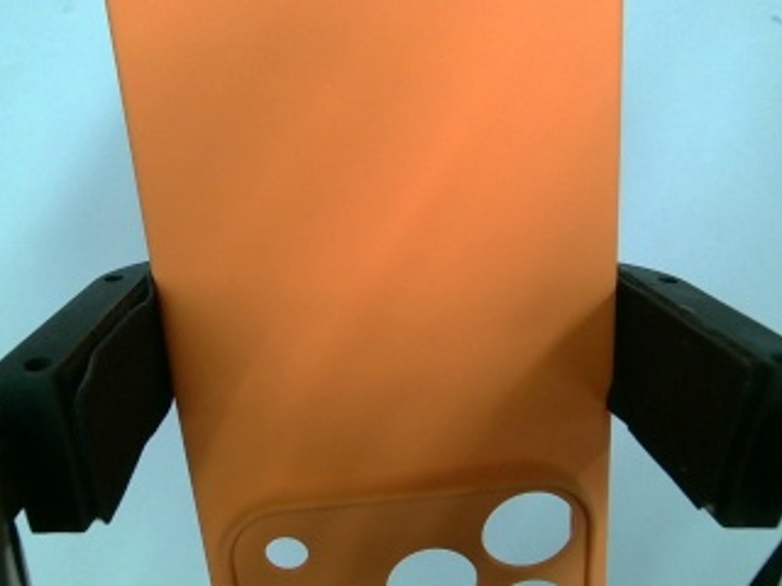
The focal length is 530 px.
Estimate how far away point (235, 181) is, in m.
0.075
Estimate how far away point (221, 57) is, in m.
0.071
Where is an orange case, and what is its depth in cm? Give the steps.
Location: (375, 137)
Opposite edges: (162, 293), (612, 293)
Apparent span = 612 - 162 = 450 px
True span ≈ 6.7 cm
Distance from the camera = focal length · true span / apparent span = 530 · 6.7 / 450 = 7.9 cm
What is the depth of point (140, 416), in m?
0.075
